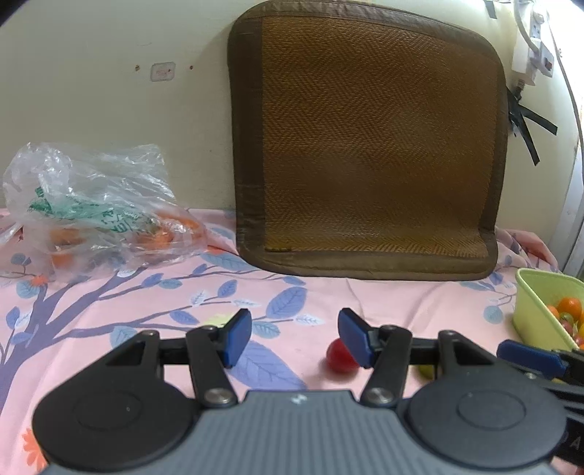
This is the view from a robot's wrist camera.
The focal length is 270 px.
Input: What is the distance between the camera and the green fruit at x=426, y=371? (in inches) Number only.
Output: 6.5
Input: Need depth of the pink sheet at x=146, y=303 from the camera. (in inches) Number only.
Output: 8.1
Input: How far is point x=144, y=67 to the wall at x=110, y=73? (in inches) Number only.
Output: 2.3
